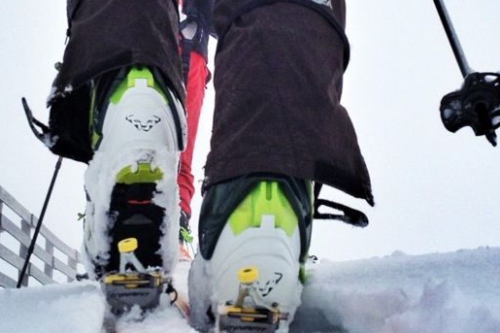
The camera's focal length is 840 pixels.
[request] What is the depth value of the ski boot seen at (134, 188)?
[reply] Estimated at 105.7 centimeters.
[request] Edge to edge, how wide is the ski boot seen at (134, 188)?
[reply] I'd estimate 11.2 centimeters.
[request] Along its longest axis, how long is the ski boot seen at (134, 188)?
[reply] About 30.7 centimeters.
